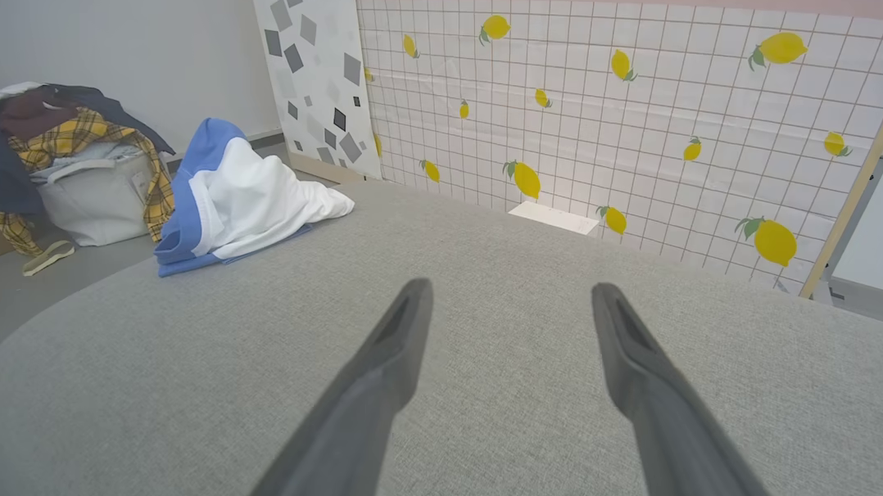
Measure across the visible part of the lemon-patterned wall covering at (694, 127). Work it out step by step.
Actual span ≈ 122.4 cm
Edge pixels: (373, 127), (879, 127)
Apparent span = 879 − 373 = 506 px
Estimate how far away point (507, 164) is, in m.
1.09
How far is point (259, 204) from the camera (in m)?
0.43
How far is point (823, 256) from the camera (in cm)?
78.4
